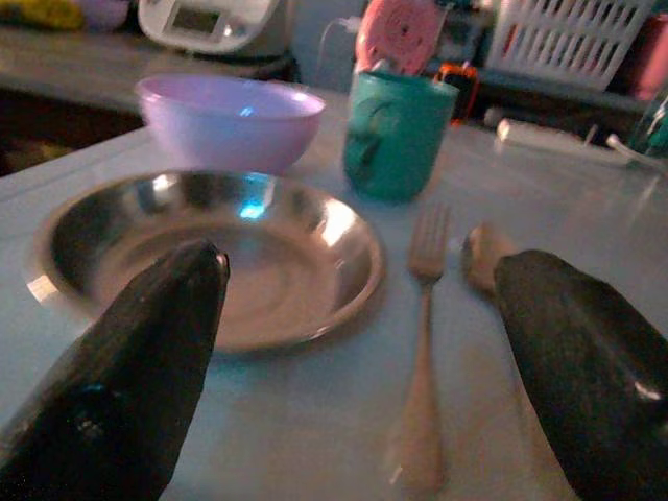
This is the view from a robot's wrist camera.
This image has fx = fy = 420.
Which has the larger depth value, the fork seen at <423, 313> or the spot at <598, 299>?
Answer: Farther: the fork seen at <423, 313>
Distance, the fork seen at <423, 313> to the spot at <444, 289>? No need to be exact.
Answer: I'd say 27 mm.
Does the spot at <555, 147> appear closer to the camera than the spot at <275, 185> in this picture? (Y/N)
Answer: N
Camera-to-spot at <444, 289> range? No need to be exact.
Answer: 231 mm or so.
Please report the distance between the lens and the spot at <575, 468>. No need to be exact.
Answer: That's 69 mm.
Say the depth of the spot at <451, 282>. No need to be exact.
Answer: 239 mm.
